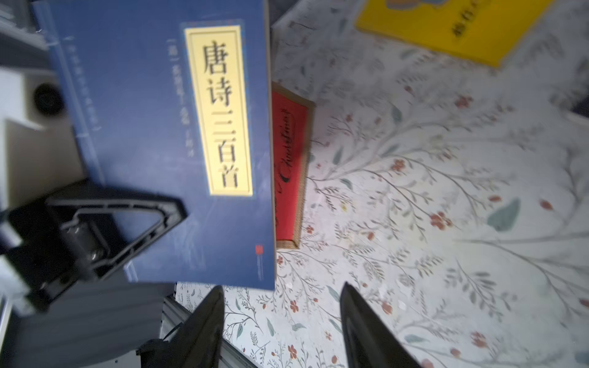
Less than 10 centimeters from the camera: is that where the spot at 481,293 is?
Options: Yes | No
No
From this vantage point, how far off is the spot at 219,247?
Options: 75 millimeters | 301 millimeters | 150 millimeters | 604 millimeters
150 millimeters
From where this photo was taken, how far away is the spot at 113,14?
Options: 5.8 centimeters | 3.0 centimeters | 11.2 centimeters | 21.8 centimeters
11.2 centimeters
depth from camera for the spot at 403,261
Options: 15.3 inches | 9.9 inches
9.9 inches
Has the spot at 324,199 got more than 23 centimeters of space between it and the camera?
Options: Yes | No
Yes
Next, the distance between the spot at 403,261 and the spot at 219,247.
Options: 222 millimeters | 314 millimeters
222 millimeters
